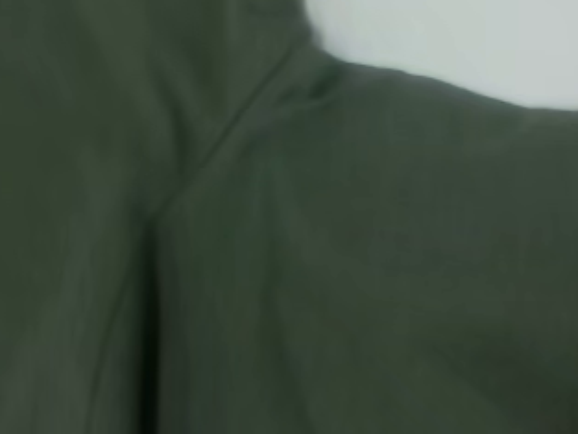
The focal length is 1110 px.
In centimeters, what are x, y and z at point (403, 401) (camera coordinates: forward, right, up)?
(23.3, 2.4, -3.8)

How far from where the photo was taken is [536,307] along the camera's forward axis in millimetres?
236

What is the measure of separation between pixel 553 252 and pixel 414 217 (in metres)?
0.031

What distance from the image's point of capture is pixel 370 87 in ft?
0.870

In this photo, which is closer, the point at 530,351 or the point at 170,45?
the point at 530,351

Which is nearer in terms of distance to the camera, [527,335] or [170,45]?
[527,335]

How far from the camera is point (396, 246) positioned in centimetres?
24.8

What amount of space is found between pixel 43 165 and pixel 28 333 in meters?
0.043

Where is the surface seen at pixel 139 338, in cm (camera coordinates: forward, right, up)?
(25.1, -3.4, -2.7)

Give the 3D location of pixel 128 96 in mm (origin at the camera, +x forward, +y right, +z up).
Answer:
(273, -39, 30)

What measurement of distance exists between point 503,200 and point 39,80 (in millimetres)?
121

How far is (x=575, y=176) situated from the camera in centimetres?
24.6

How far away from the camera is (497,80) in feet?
0.854

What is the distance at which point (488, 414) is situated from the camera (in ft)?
0.752

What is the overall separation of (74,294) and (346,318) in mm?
64

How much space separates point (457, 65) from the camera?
10.39 inches

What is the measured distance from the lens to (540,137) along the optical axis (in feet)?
0.825

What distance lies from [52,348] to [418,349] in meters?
0.083

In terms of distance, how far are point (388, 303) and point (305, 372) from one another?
0.076ft

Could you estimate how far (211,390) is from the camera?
24.4cm
